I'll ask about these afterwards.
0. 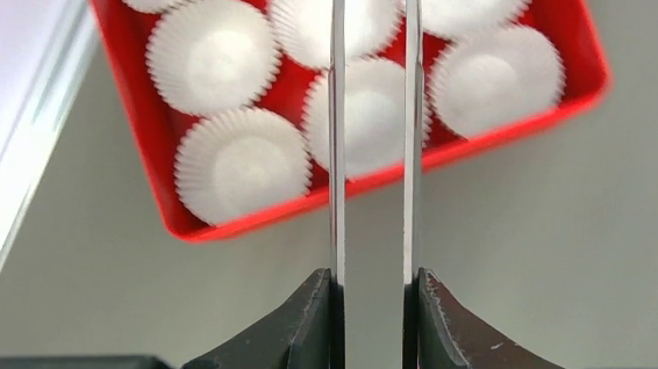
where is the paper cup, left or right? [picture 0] Left
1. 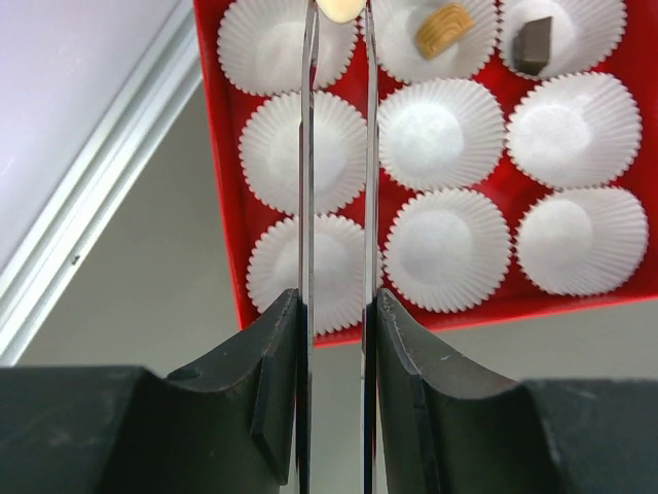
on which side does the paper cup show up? Right
